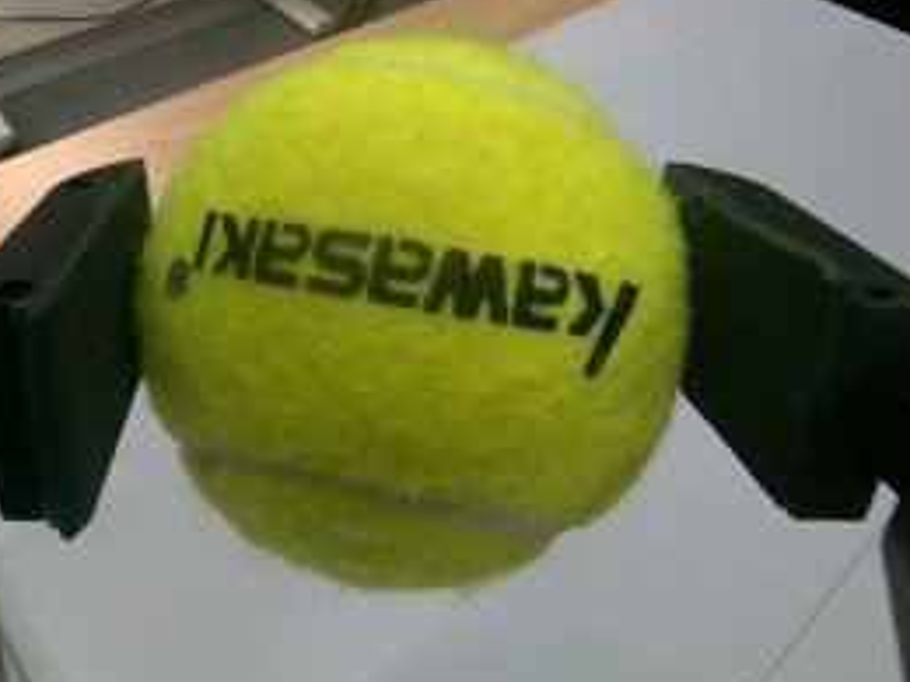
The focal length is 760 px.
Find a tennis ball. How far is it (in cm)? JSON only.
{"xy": [411, 306], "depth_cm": 8.1}
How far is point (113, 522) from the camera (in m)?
0.247
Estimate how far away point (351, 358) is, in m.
0.082
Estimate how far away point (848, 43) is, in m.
0.502
